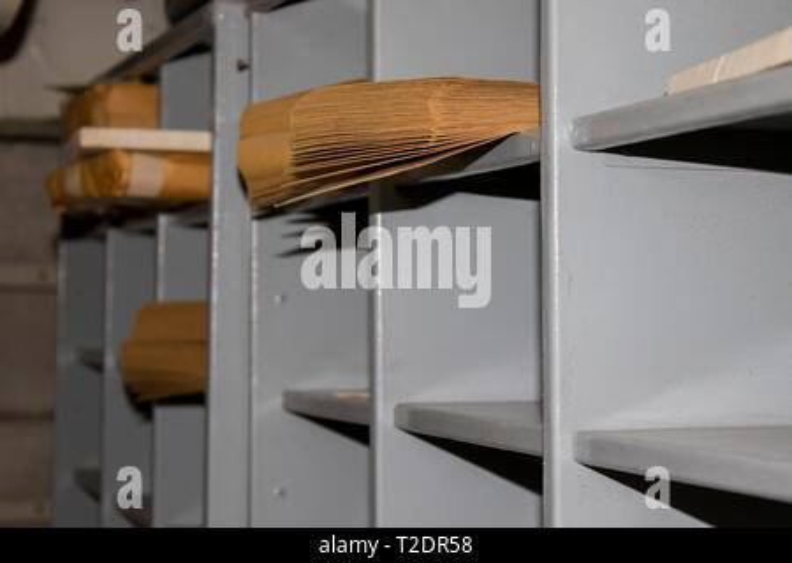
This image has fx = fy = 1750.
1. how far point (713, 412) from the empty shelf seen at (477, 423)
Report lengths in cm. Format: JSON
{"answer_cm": 26}
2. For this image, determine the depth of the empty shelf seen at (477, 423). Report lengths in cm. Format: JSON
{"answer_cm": 179}
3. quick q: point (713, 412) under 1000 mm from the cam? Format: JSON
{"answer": false}
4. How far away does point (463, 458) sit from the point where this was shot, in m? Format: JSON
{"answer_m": 2.02}
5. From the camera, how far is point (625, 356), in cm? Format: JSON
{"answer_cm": 163}
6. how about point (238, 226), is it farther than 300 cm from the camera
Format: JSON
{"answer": false}
